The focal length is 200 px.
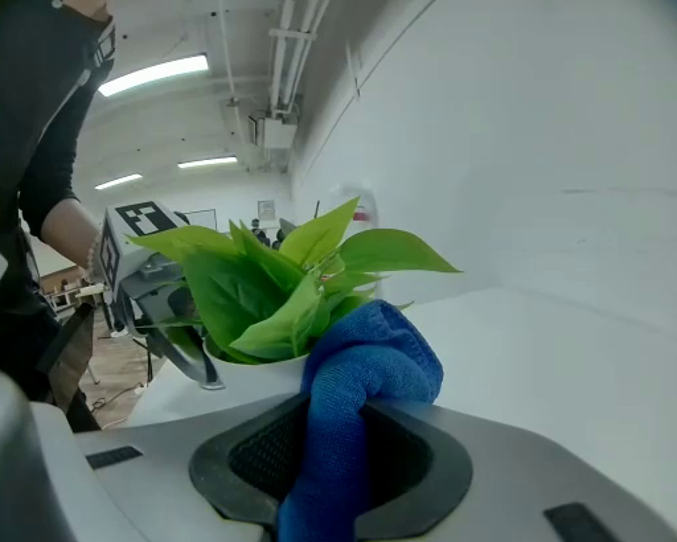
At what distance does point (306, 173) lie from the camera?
3.234m

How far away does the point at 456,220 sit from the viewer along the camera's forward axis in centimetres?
73.0

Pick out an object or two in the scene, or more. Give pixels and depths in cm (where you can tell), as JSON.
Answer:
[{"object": "blue cloth", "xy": [349, 410], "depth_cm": 7.4}, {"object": "leaves", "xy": [266, 286]}]

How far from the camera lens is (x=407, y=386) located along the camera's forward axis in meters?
0.085

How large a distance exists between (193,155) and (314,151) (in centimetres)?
306.4

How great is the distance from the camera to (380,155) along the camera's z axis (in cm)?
119.3

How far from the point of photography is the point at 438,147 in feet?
2.492

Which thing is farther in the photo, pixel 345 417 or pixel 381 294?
pixel 381 294

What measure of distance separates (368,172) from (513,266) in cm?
113.7

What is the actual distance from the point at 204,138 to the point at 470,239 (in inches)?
193.08

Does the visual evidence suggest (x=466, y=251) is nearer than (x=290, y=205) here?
Yes

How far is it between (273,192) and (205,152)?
191.6 centimetres

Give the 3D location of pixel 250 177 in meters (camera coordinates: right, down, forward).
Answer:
(-2.261, -2.446, 4.807)

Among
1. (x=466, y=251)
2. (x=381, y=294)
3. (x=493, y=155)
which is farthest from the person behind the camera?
(x=381, y=294)

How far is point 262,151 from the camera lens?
4.072 m

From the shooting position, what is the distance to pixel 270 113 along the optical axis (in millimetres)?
2546

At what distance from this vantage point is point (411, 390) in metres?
0.085

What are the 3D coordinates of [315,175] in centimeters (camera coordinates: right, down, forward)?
(-32.4, -135.0, 270.9)
